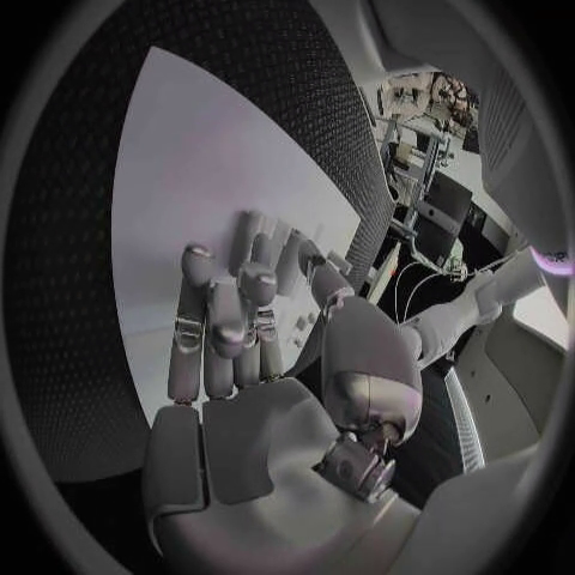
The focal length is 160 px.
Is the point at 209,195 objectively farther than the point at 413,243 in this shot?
No

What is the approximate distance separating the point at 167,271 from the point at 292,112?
6.22 inches

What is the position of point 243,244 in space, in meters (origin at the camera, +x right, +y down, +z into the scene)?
(-0.037, -0.031, 0.147)

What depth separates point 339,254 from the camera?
1.057 feet

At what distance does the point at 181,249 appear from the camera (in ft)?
0.366

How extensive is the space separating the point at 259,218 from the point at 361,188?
0.806ft

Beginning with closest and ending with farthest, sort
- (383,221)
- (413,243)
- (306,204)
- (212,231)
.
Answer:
(212,231)
(306,204)
(383,221)
(413,243)

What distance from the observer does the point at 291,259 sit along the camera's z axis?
6.68 inches

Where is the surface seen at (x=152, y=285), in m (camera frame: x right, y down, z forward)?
(-0.103, -0.001, 0.104)

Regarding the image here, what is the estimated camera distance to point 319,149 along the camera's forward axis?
0.161 meters

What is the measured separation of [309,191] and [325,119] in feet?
0.242

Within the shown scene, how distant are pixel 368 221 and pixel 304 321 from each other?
274mm

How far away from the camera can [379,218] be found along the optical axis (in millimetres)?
442

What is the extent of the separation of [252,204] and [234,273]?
5.7 cm

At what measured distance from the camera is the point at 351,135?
7.37 inches

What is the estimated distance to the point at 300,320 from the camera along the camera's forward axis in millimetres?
315

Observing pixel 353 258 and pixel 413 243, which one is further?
pixel 413 243

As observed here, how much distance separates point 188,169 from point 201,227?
0.123ft

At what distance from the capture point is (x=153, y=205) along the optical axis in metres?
0.083

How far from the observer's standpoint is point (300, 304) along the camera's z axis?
0.981 feet

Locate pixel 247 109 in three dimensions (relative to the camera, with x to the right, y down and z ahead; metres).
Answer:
(-0.027, -0.109, 0.094)

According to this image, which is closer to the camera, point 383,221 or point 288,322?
point 288,322

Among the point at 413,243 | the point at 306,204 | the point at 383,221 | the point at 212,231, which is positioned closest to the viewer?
the point at 212,231
